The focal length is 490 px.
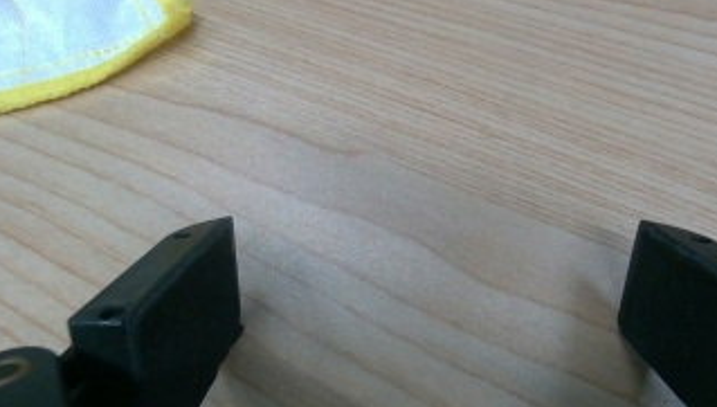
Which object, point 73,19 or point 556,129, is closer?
point 556,129

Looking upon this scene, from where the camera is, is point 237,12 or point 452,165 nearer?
point 452,165

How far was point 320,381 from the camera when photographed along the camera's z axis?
3.73 inches

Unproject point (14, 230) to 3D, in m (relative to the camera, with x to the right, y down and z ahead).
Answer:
(-0.079, 0.006, 0.115)

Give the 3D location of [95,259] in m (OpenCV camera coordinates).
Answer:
(-0.058, 0.013, 0.111)

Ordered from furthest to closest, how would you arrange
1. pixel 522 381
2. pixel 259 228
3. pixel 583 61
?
pixel 583 61, pixel 259 228, pixel 522 381

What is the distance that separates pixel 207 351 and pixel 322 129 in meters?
0.066

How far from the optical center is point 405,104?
0.129 meters

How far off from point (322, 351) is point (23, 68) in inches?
4.46

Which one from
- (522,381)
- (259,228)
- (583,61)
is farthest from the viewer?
(583,61)

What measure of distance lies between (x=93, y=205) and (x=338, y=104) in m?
0.064

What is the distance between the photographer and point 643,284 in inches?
3.14

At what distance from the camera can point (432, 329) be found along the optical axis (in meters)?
0.099

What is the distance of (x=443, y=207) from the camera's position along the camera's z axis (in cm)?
11.3

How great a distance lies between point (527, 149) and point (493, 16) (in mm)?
48

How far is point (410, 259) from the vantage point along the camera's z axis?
107 millimetres

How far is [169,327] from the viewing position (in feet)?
0.221

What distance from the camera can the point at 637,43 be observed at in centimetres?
13.7

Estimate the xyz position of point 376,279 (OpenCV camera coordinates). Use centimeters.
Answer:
(0.4, 1.7, 10.5)

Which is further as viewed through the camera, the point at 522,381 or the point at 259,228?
the point at 259,228

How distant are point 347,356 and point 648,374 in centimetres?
6.0

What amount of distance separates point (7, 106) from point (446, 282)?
0.122 metres

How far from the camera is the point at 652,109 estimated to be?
0.411 ft
